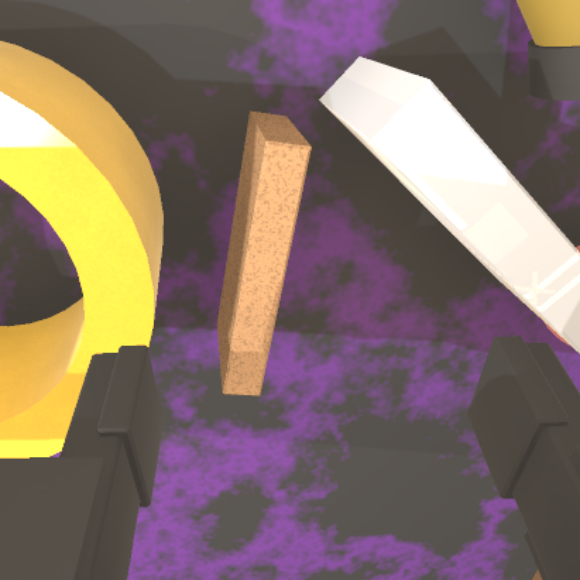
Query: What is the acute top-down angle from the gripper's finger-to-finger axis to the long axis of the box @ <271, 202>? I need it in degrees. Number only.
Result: 79
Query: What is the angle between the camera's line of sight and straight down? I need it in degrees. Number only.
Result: 32
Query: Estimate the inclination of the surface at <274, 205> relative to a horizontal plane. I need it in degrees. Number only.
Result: 0
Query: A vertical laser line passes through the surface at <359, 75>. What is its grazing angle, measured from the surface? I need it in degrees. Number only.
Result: 0
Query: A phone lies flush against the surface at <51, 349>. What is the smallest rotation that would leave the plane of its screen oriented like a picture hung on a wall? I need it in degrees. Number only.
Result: 0
